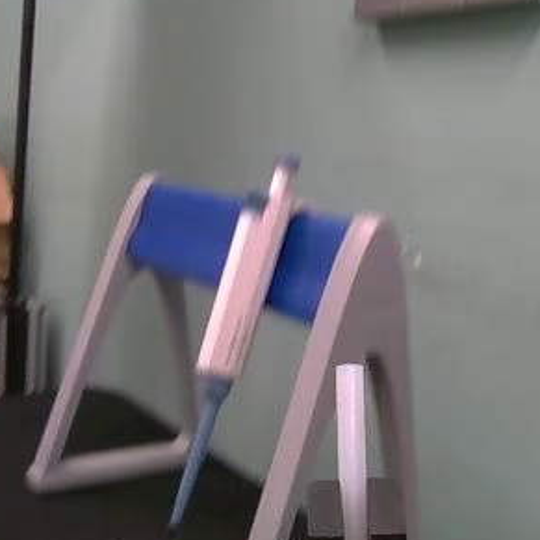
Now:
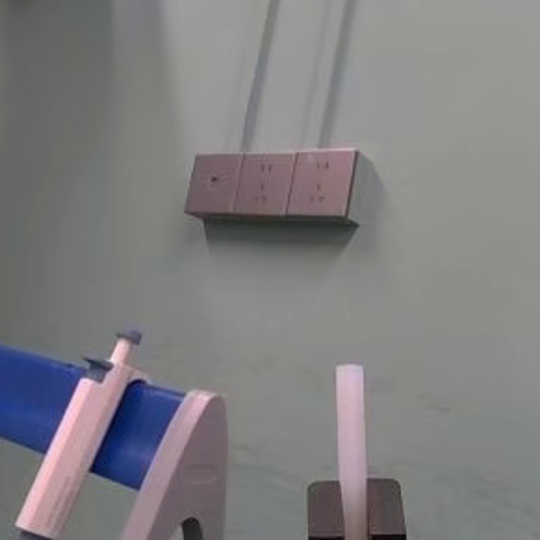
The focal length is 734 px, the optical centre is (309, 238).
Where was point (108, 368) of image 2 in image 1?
[266, 202]
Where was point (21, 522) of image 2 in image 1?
[201, 363]
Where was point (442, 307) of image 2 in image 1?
out of view
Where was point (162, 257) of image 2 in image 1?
[338, 71]
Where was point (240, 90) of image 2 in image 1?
out of view
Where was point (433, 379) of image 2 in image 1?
out of view
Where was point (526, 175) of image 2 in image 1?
out of view
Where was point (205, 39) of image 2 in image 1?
out of view
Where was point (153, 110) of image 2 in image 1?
out of view
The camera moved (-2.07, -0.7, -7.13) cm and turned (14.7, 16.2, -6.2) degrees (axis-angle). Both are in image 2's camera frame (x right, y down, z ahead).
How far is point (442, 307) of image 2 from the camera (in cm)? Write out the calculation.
In image 1: out of view, so can't triangulate
Depth ≈ 81.7 cm
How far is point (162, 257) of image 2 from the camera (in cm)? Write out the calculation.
In image 1: (338, 71)
Lens distortion: small
Corrected for the turn = (338, 71) rotated by (-14.7, -16.2, 6.2) degrees = (136, 254)
Parallax in x = 136 − 162 = -26 px
Pixels from centre = 136 − 309 = -173 px
Depth = (focal length × move right − pixels from centre × move ahead) / parallax = (734 × (-2.07) − (-173) × (-7.13)) / (-26) = (-1519.38 − 1233.49) / (-26) = -2752.87 / (-26) = 105.9 cm
